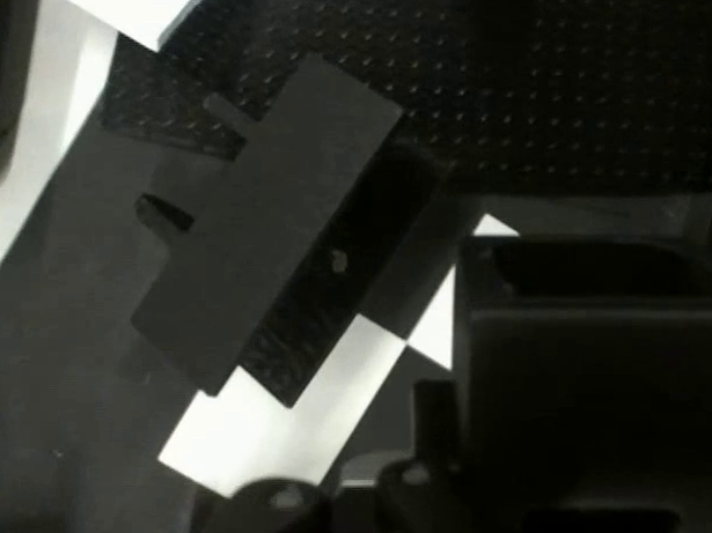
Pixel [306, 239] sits 7.4 inches from the camera.
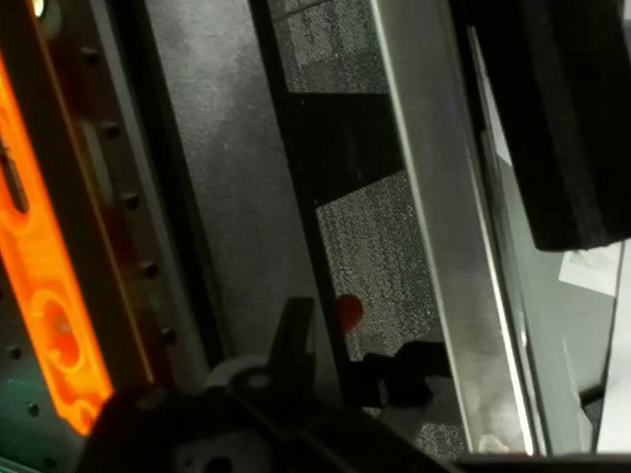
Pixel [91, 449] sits 3.9 inches from the camera.
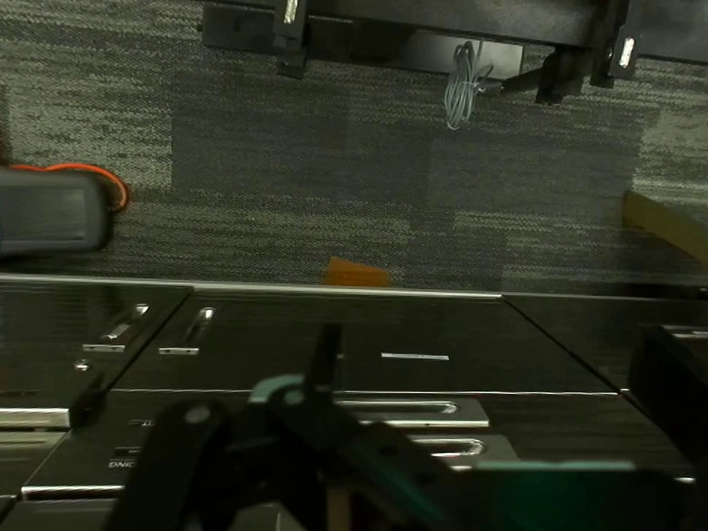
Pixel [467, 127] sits 45.1 inches from the camera.
